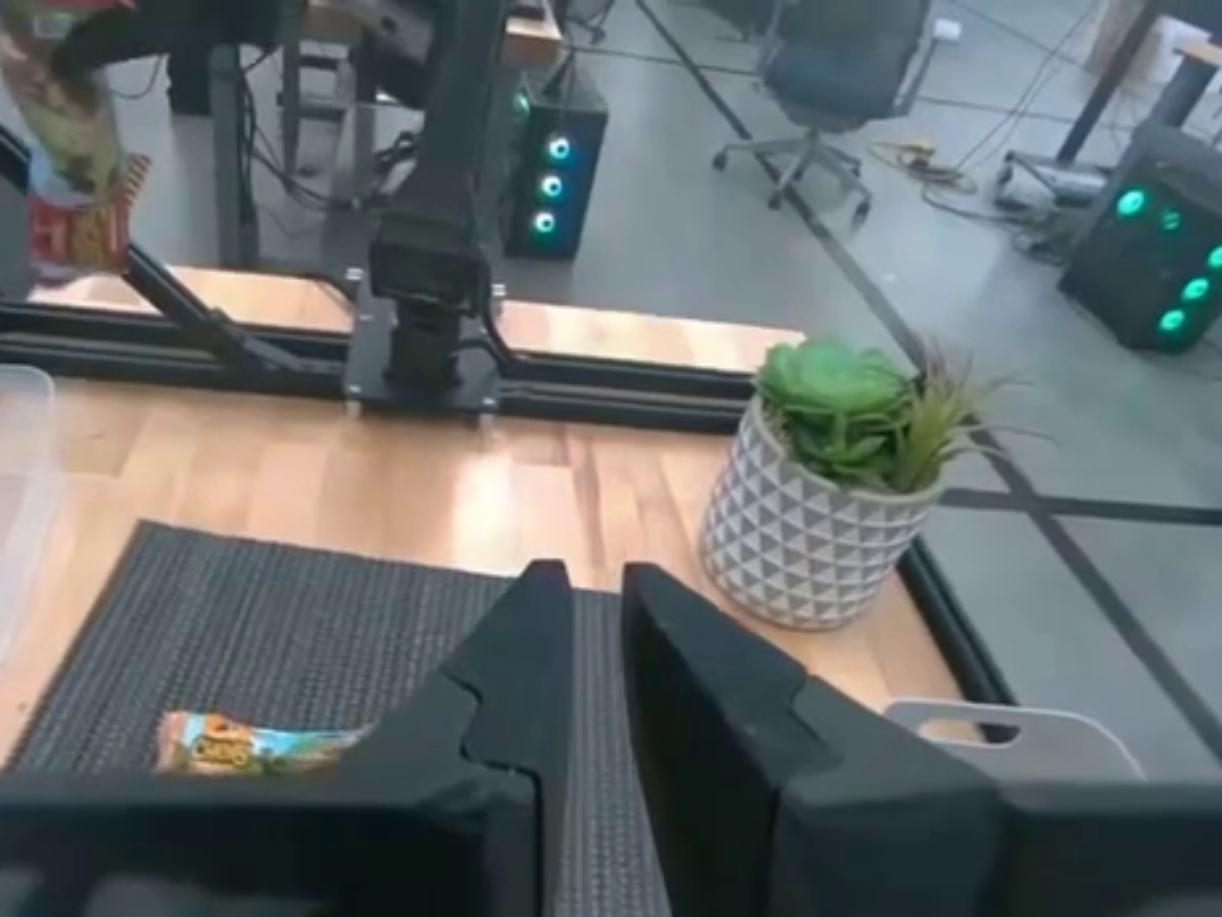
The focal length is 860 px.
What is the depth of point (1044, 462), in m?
2.397
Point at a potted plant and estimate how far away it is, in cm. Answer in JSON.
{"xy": [844, 446], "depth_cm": 51.1}
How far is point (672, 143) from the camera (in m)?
3.952
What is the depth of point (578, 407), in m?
0.721
